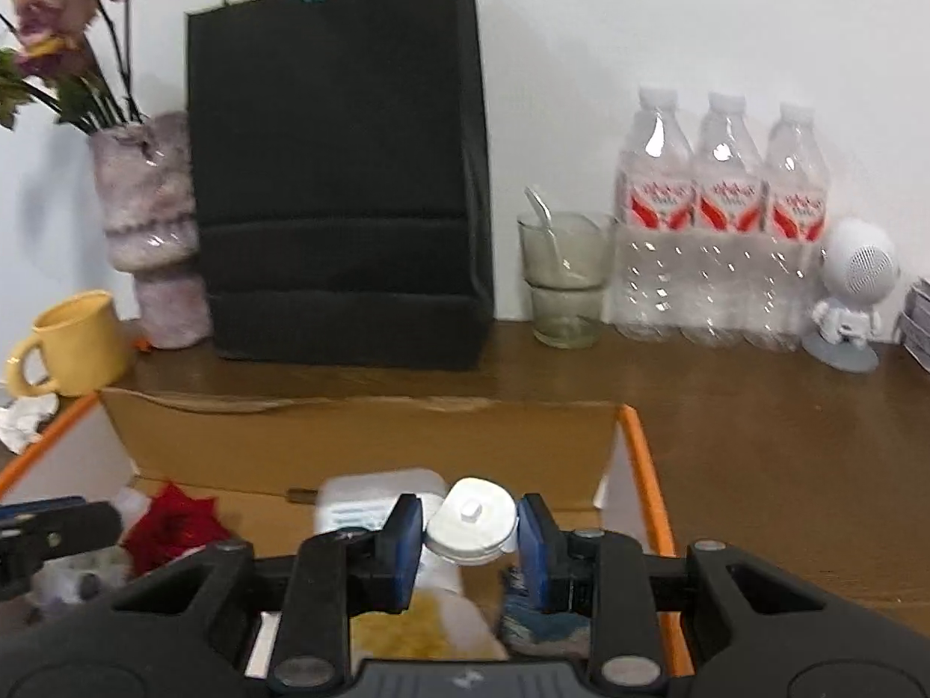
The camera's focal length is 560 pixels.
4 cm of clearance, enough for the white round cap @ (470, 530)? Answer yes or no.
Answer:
Yes.
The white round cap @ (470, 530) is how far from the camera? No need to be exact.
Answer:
About 14 cm.
